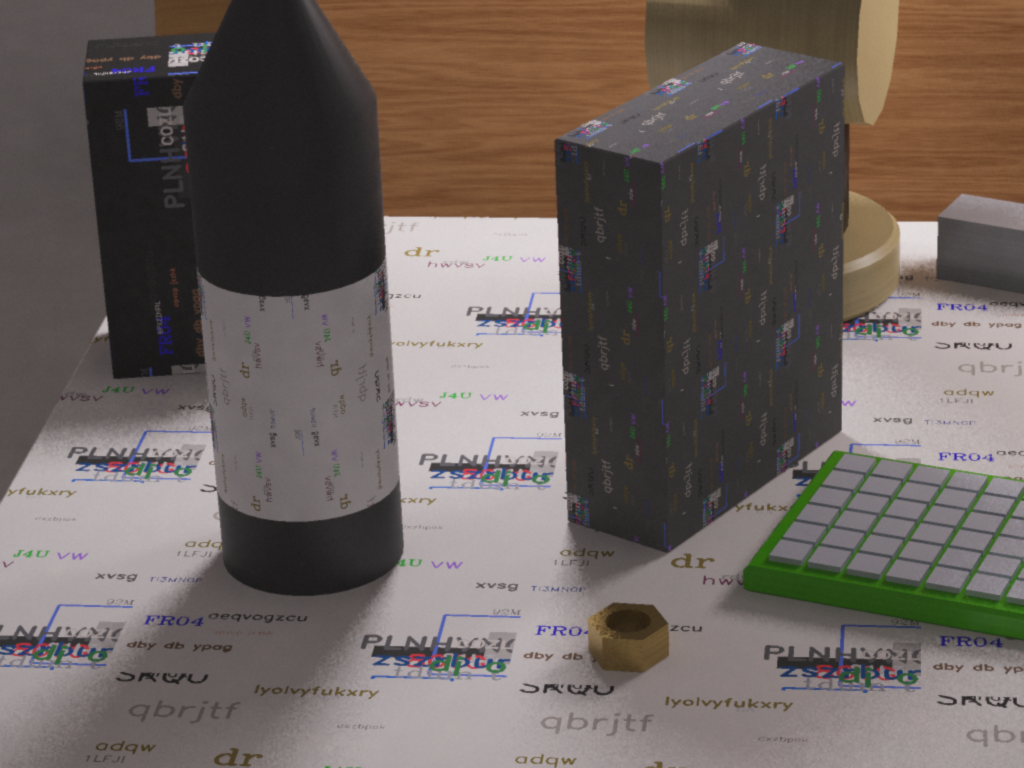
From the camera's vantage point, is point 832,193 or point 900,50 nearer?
point 832,193

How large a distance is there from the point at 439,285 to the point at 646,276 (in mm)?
372

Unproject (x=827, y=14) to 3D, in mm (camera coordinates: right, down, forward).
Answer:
(167, -196, 1652)

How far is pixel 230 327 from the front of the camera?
1.42 meters

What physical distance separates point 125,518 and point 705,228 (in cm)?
33.0

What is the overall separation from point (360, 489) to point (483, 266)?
0.38 m

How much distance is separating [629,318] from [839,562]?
150mm

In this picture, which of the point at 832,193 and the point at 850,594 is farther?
the point at 832,193

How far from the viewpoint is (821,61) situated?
152.4 cm

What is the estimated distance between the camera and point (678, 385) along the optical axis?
1468 millimetres

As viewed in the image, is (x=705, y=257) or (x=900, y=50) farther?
(x=900, y=50)

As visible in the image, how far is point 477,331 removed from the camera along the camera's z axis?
5.702 feet

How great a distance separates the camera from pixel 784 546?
1465mm

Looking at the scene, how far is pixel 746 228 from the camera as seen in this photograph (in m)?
1.48

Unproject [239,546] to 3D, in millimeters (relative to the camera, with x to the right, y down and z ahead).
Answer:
(-129, 77, 1479)

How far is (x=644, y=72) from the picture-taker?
85.32 inches

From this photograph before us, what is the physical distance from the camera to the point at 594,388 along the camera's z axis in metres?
1.49
